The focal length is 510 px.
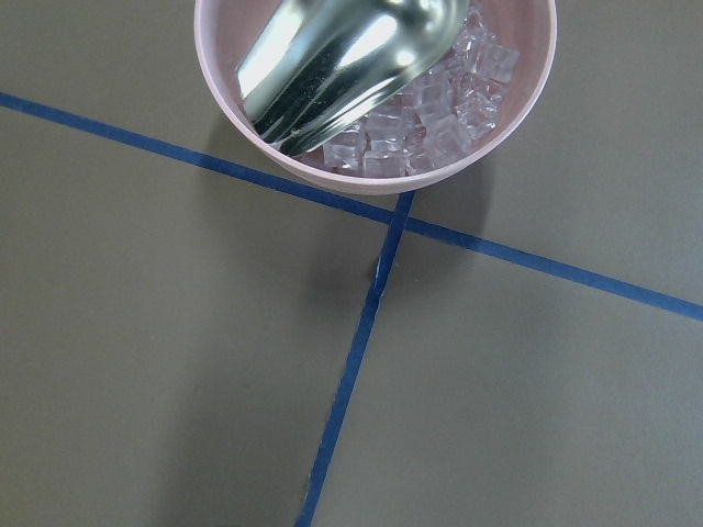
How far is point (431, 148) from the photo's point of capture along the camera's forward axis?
0.32m

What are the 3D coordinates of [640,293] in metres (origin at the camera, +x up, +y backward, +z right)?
(-0.022, -0.349, 0.198)

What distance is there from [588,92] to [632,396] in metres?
0.22

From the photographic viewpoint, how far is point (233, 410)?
33.4cm

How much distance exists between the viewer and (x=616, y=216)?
14.15 inches

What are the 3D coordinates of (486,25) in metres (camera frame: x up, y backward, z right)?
(0.154, -0.330, 0.087)

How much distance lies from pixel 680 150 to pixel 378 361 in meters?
0.27

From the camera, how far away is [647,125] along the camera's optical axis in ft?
1.22

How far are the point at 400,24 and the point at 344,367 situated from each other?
0.22 metres

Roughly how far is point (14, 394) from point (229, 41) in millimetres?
269

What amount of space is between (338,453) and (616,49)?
1.176 feet

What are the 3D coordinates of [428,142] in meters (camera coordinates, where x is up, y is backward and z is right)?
(0.075, -0.317, 0.047)

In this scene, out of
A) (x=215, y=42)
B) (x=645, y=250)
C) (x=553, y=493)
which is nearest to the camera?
(x=215, y=42)

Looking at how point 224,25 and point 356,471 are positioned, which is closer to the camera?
point 224,25

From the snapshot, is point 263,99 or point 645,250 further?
point 645,250

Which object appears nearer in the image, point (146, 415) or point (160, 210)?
point (146, 415)

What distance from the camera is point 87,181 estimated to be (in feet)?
1.19

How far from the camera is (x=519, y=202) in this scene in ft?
1.19

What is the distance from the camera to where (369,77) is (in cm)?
30.0

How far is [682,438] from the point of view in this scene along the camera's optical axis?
33.2 cm

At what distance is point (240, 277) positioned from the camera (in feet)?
1.15

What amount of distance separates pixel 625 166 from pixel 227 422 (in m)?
0.33

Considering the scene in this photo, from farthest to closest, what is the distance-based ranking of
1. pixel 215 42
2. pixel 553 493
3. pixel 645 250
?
pixel 645 250 → pixel 553 493 → pixel 215 42
